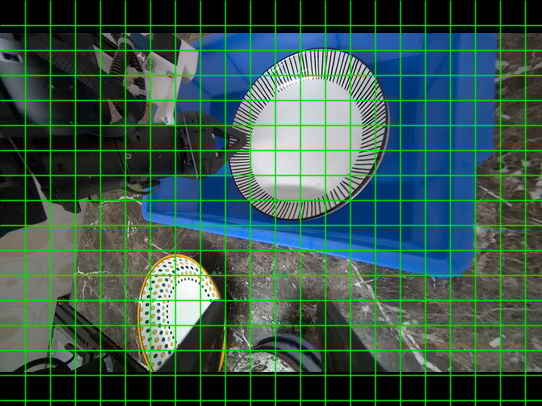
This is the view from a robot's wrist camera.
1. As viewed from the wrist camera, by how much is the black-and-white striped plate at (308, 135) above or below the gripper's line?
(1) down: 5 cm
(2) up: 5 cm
2
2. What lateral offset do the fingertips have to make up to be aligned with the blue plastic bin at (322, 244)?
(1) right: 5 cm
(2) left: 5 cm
1
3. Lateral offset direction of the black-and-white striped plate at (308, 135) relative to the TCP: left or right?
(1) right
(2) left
1
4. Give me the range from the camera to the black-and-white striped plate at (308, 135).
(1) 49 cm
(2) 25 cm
2
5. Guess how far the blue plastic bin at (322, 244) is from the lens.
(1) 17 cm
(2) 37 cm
1
